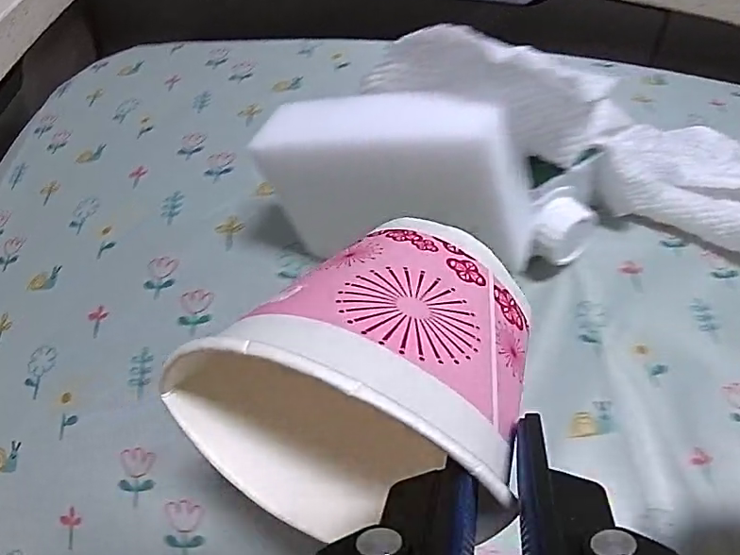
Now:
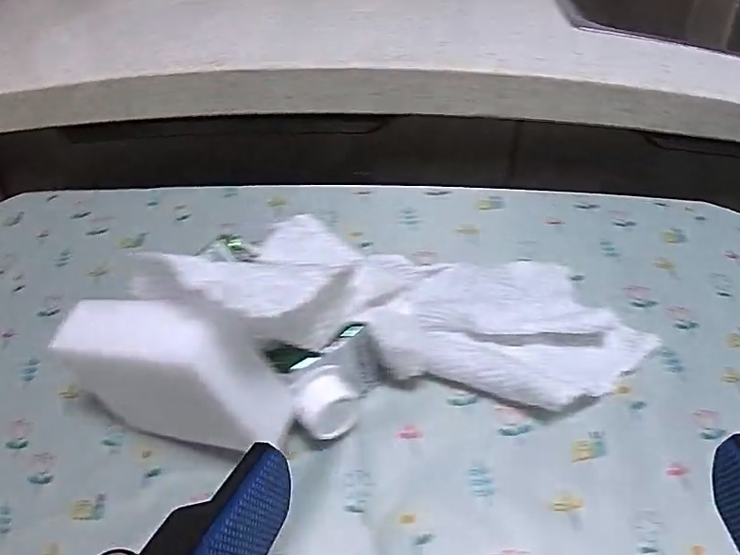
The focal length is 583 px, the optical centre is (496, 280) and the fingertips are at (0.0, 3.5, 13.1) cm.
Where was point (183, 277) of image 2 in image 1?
[484, 49]
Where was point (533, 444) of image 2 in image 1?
out of view
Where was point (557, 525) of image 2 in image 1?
out of view
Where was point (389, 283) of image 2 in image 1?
[617, 118]
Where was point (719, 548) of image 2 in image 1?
out of view
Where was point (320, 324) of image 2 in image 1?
[569, 139]
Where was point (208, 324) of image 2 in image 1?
[496, 107]
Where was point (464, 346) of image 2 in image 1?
[678, 189]
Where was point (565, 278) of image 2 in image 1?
out of view
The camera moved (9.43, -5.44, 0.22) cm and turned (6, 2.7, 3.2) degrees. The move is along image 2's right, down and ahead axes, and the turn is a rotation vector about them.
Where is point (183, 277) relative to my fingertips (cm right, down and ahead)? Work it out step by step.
In image 1: (484, 49)
Lens distortion: too large to triangulate
Depth ≈ 18.2 cm
Right of the camera ≈ -10.9 cm
Down from the camera ≈ -0.1 cm
Offset = (right, down, depth) − fingertips = (-10.9, -0.1, 18.2) − (0.0, 3.5, 13.1) = (-10.9, -3.6, 5.1) cm
Between the fingers? no
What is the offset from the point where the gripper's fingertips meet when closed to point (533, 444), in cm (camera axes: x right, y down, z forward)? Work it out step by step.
In image 1: out of view, so can't triangulate
Depth ≈ 28.1 cm
Right of the camera ≈ 1.8 cm
Down from the camera ≈ 8.2 cm
Offset = (right, down, depth) − fingertips = (1.8, 8.2, 28.1) − (0.0, 3.5, 13.1) = (1.8, 4.7, 15.0) cm
Between the fingers? no
